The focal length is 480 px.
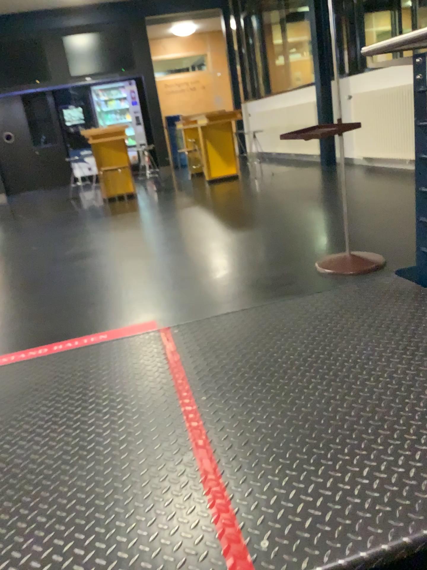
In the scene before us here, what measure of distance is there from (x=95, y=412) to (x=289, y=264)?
1457 millimetres

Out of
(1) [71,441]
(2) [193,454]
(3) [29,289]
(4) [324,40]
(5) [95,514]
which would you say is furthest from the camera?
(3) [29,289]

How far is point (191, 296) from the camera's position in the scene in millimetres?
2369

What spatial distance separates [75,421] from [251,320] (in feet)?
2.70

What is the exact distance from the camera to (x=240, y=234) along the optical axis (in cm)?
346

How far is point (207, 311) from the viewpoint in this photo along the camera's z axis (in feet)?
7.03

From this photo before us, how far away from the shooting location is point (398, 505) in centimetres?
98

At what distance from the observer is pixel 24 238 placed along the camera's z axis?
4.57m

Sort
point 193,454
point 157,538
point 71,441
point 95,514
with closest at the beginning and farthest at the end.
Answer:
point 157,538 → point 95,514 → point 193,454 → point 71,441

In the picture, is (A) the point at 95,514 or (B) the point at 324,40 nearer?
(A) the point at 95,514

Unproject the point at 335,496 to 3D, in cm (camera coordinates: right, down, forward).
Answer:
(26, 47, 102)

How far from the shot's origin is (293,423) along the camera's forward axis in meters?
1.29

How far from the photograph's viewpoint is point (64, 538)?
1.03 meters

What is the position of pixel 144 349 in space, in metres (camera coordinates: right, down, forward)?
(-0.27, 0.28, 1.87)

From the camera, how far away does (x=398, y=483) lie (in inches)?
40.6

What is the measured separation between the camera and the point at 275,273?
8.21 ft

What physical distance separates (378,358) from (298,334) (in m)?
0.34

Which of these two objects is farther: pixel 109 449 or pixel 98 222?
pixel 98 222

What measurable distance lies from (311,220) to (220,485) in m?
2.69

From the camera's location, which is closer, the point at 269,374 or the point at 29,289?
the point at 269,374

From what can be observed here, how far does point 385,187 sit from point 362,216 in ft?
2.99

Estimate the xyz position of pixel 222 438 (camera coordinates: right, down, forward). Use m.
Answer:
(0.03, 0.43, 1.27)

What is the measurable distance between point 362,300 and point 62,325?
54.0 inches
